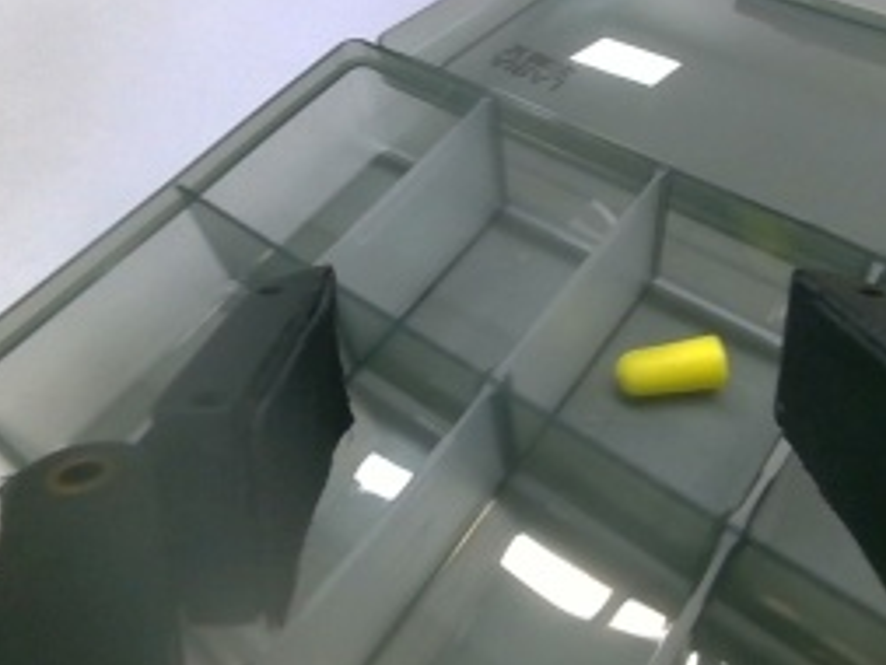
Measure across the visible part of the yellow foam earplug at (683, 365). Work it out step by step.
Real span: about 2.4 cm
Edges: (617, 373), (724, 361)
Apparent span = sqrt((724 - 617)^2 + (373 - 361)^2) = 108 px
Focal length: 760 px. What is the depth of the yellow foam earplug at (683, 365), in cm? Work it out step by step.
Distance = focal length * real span / apparent span = 760 * 2.4 / 108 = 16.9 cm
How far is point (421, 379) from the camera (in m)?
0.169
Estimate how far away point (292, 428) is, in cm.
7.9
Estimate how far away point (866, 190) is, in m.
0.213
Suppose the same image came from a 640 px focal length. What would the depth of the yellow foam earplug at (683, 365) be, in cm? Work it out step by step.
Distance = focal length * real span / apparent span = 640 * 2.4 / 108 = 14.2 cm
